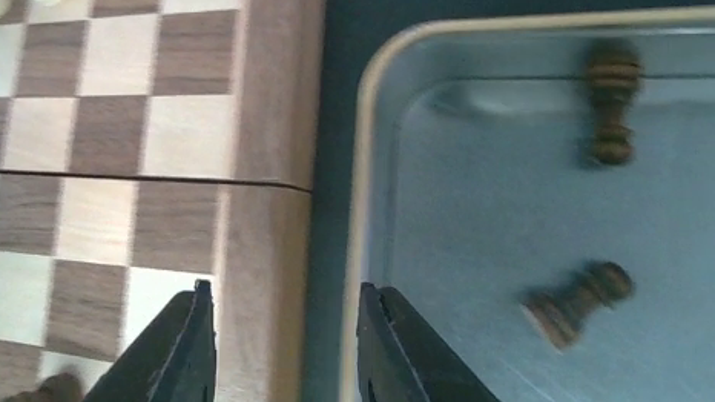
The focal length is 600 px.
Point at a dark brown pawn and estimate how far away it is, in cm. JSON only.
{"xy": [559, 313], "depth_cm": 15.5}
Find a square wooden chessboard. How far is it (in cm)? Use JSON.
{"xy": [6, 187], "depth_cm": 21.9}
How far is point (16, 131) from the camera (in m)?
0.223
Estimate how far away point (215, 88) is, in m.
0.197
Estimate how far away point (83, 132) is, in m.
0.212
